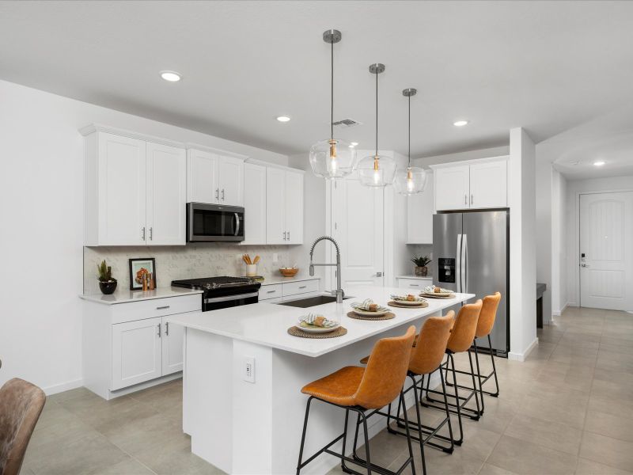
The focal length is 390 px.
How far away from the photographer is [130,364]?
3328mm

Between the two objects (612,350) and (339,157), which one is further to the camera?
(612,350)

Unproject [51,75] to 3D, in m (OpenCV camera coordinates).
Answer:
(-2.06, -1.26, 3.00)

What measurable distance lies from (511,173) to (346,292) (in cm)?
256

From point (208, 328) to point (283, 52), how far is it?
1871 millimetres

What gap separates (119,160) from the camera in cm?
353

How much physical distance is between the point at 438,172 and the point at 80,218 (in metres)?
4.24

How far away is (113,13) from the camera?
2184mm

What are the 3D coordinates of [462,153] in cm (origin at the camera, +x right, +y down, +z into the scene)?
(212, -121, 559)

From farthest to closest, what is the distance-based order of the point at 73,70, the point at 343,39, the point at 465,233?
the point at 465,233, the point at 73,70, the point at 343,39

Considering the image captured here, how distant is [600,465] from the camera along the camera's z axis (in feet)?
7.73

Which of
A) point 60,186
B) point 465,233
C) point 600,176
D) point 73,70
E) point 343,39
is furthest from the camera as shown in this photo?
point 600,176

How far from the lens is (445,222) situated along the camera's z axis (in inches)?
196

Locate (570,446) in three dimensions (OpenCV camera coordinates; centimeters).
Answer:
(169, 139, 256)

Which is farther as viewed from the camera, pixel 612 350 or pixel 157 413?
pixel 612 350

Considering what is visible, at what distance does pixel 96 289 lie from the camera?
366 cm

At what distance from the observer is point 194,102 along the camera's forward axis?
3.57 m

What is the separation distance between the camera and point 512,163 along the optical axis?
178 inches

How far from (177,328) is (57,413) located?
1090 mm

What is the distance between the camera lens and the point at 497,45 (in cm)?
252

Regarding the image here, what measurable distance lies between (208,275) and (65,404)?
73.8 inches

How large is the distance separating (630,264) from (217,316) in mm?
8214

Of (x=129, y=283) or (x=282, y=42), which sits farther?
(x=129, y=283)
